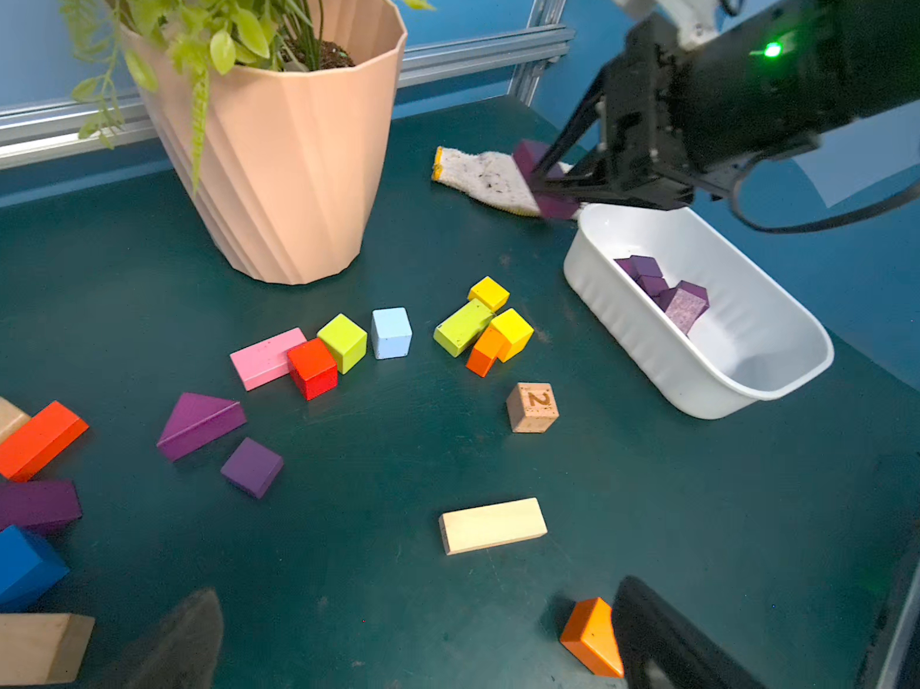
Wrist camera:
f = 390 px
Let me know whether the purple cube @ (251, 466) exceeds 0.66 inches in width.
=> Yes
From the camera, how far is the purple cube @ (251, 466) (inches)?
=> 10.8 inches
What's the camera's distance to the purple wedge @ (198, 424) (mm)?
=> 272 millimetres
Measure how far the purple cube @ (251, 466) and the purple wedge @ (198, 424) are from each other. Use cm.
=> 4.5 centimetres
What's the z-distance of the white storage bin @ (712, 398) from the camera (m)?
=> 0.341 metres
